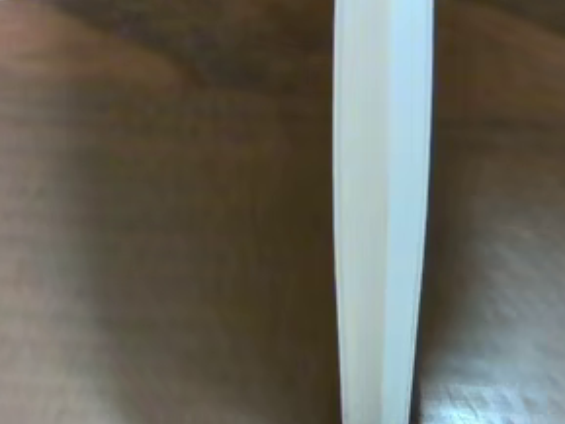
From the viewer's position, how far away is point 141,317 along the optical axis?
0.096m

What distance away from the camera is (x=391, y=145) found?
0.084 metres

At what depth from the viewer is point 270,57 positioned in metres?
0.084

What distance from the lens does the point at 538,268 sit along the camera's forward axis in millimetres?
86

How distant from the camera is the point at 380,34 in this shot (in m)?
0.081

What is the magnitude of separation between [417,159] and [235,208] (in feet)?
0.085

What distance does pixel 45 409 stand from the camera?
0.102 meters

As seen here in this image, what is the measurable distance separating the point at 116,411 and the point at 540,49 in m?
0.081

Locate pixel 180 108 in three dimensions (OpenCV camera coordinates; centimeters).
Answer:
(-1.3, -1.3, 8.7)

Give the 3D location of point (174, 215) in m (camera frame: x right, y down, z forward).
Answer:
(-0.015, 0.001, 0.091)

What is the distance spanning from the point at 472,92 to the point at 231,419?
0.061m

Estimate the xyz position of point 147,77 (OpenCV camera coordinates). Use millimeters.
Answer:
(-17, -17, 87)

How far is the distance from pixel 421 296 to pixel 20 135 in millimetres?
59

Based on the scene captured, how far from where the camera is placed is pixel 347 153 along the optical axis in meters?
0.085

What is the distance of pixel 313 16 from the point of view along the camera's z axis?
82mm

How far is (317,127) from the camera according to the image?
0.085 metres

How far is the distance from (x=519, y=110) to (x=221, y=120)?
0.039 meters
